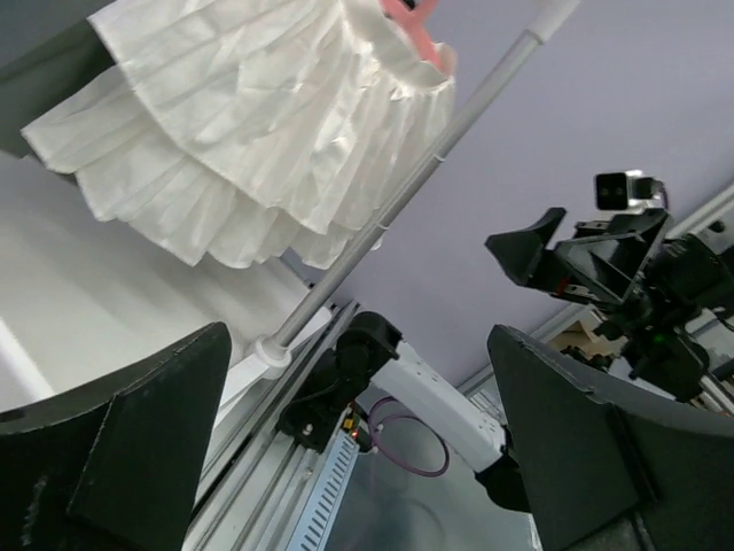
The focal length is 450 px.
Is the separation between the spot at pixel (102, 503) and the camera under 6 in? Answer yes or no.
Yes.
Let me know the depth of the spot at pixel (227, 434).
19.4 in or so.
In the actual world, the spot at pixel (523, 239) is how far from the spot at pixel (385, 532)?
Looks like 15.6 in.
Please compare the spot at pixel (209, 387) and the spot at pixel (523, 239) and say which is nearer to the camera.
Should be the spot at pixel (209, 387).
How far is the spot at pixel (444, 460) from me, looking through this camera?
I'd say 30.1 in.
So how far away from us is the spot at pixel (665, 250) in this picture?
I'd estimate 17.9 in.
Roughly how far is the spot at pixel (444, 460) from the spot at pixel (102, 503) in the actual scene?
Somewhere around 29.9 in.
